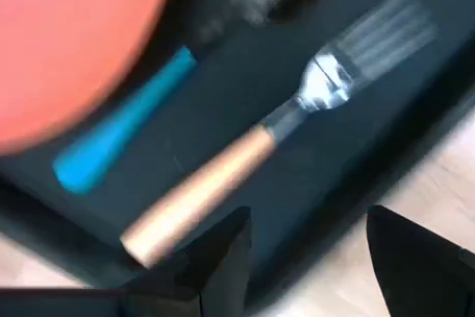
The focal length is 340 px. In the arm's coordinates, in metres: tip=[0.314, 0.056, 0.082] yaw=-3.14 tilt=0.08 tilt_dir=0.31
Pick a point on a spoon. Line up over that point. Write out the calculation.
Spoon: pixel (123, 119)
Spot straight below the gripper: (304, 136)
Error right in the image ≈ -0.101 m
Error up in the image ≈ 0.009 m
Image right, in the arm's axes = (cos(yaw), sin(yaw)) = (cos(-3.14), sin(-3.14)) = (-1.000, -0.002)
Image up, in the arm's axes = (-sin(yaw), cos(yaw)) = (0.002, -1.000)
Move = error right × image right + error up × image up = -0.101 × (-1.000, -0.002) + 0.009 × (0.002, -1.000) = (0.101, -0.009) m
New position = tip + move = (0.314, 0.056) + (0.101, -0.009) = (0.415, 0.047) m
Length of the move = √(0.101² + (-0.009)²) = 0.101 m
Lined up before the move (within 0.02 m)? 0.101 ≥ 0.02, so no
